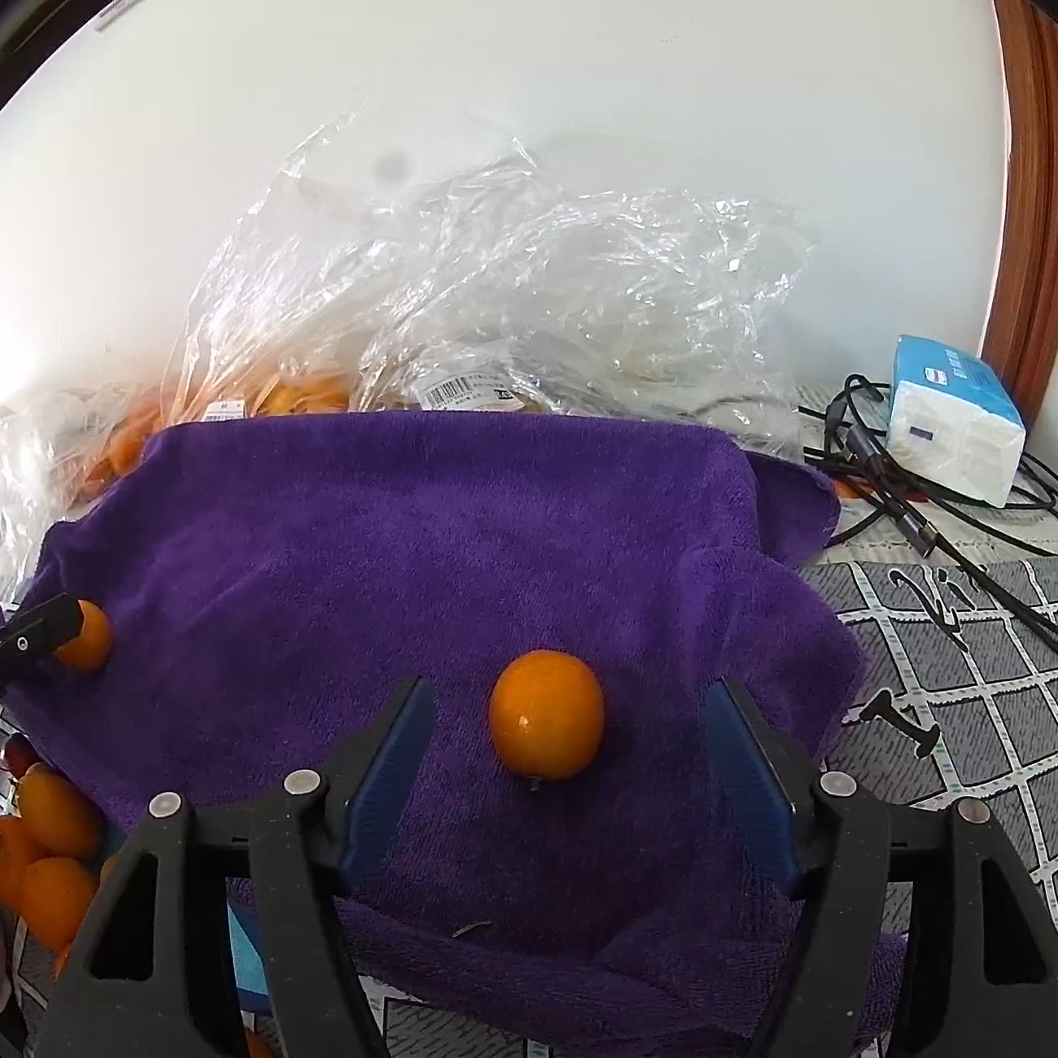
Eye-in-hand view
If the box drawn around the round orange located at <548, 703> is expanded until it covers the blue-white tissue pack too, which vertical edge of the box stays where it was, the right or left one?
Left
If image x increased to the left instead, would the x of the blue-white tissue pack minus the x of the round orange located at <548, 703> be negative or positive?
Negative
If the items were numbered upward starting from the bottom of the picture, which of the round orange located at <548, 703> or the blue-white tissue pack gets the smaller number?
The round orange
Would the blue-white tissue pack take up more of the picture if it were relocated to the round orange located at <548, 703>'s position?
Yes
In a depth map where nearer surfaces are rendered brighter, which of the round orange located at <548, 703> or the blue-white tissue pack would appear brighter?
The round orange
